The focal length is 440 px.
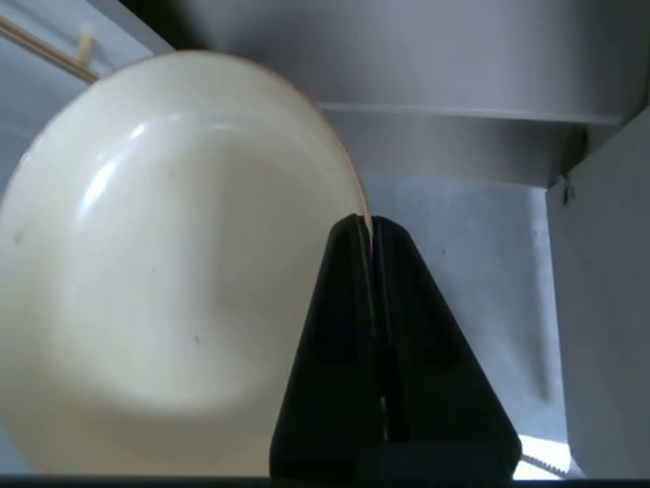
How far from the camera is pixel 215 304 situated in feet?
0.61

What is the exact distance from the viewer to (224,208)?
18.7cm

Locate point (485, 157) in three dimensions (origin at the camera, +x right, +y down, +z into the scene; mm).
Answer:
(260, -139, 710)

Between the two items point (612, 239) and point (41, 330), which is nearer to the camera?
point (41, 330)

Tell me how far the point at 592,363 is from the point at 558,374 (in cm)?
28.5

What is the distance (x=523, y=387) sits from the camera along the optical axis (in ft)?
2.59

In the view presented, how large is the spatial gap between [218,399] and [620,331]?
409 millimetres

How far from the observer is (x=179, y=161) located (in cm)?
19.1

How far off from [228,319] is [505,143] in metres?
0.64

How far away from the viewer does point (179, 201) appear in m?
0.19

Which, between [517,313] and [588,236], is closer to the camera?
[588,236]

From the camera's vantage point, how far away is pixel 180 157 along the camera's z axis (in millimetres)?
191

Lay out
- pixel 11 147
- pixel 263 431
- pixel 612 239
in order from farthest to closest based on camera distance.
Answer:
pixel 11 147, pixel 612 239, pixel 263 431

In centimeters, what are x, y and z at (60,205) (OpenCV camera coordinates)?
(-11.2, -1.6, 19.0)

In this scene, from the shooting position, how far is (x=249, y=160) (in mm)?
182

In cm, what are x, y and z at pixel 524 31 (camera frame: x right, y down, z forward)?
(19.9, -21.2, 43.5)

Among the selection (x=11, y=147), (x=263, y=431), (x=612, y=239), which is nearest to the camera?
(x=263, y=431)

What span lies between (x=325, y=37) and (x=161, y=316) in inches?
15.98

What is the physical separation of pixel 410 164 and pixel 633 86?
0.37 metres

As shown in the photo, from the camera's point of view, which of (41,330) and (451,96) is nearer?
(41,330)

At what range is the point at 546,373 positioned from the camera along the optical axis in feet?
2.55

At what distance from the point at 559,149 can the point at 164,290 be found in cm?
66.8

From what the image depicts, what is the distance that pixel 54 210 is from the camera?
189 millimetres
